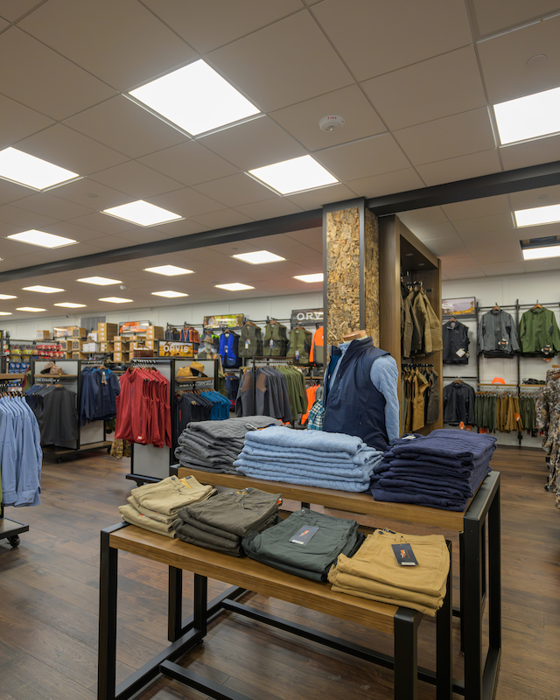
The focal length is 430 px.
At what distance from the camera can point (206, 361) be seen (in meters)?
6.11

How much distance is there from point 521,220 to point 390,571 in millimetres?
5144

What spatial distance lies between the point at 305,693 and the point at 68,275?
7920 millimetres

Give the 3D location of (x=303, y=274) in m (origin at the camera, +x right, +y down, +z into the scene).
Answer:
(0.43, -1.41, 8.02)

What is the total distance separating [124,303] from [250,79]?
10.0 meters

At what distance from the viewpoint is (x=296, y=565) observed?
129 centimetres

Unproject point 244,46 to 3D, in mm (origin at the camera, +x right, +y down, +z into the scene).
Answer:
(-194, -1663, 2371)

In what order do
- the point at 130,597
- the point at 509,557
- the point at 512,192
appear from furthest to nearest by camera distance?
the point at 512,192, the point at 509,557, the point at 130,597

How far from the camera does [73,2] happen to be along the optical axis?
6.87 feet

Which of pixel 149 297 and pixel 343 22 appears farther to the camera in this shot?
pixel 149 297

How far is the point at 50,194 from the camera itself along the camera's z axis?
14.6ft

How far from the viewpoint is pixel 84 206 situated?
15.7ft

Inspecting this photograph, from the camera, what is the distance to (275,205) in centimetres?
472

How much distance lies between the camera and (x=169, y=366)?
5.18 metres

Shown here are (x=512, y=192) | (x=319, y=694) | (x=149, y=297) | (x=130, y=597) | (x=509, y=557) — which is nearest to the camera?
(x=319, y=694)

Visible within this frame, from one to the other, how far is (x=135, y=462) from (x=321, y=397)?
3392 mm

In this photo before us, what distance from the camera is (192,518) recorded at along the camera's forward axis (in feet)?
5.05

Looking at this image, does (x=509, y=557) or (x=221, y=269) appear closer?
(x=509, y=557)

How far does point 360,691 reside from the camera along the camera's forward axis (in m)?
1.89

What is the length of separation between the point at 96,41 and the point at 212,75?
2.13 feet

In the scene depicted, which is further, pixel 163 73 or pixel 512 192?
pixel 512 192

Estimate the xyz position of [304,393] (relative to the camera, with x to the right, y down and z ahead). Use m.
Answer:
(0.40, 0.72, 7.17)

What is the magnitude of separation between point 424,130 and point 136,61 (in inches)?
80.2
